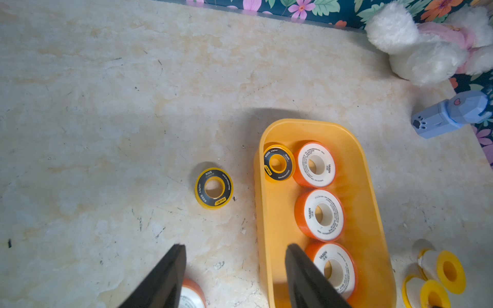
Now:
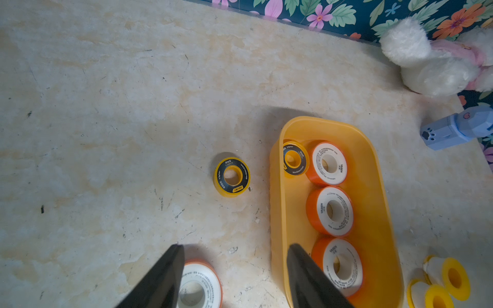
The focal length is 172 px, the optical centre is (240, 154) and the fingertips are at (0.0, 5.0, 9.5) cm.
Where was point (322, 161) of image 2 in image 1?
[308, 163]
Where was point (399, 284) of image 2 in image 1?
[391, 284]
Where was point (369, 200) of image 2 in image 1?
[359, 199]
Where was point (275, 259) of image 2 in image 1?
[263, 270]
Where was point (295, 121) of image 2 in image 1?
[276, 124]
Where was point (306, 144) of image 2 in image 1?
[291, 145]
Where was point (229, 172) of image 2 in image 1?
[211, 183]
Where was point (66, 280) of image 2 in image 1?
out of view
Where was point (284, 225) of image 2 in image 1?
[270, 234]
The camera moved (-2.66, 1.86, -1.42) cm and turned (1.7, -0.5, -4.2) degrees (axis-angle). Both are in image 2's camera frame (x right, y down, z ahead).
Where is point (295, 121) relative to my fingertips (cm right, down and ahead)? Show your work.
In image 1: (276, 124)
Lens distortion: small
Without the rotation = (276, 124) rotated by (-1.7, 0.5, 4.2) degrees = (279, 132)
Shift in x = 279 − 295 = -16 px
Pixels from centre = 279 − 240 = 39 px
Depth = (focal length × move right − pixels from centre × move ahead) / shift = (172 × (-2.66) − 39 × (-1.42)) / (-16) = (-457.52 − (-55.38)) / (-16) = -402.14 / (-16) = 25.1 cm
Right of the camera ≈ 8.1 cm
Down from the camera ≈ -4.5 cm
Offset = (right, down, depth) − fingertips = (8.1, -4.5, 25.1) − (0.0, 5.0, 9.5) = (8.1, -9.5, 15.6) cm
Would closing now pinch that exact spot? no
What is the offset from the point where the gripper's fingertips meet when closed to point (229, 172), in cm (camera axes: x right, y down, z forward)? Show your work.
In image 1: (211, 183)
Lens distortion: small
Without the rotation = (211, 183) rotated by (-1.7, 0.5, 4.2) degrees = (210, 186)
Shift in x = 210 − 229 = -19 px
Pixels from centre = 210 − 240 = -30 px
Depth = (focal length × move right − pixels from centre × move ahead) / shift = (172 × (-2.66) − (-30) × (-1.42)) / (-19) = (-457.52 − 42.6) / (-19) = -500.12 / (-19) = 26.3 cm
Right of the camera ≈ -1.6 cm
Down from the camera ≈ 2.6 cm
Offset = (right, down, depth) − fingertips = (-1.6, 2.6, 26.3) − (0.0, 5.0, 9.5) = (-1.6, -2.4, 16.8) cm
Would closing now pinch that exact spot? no
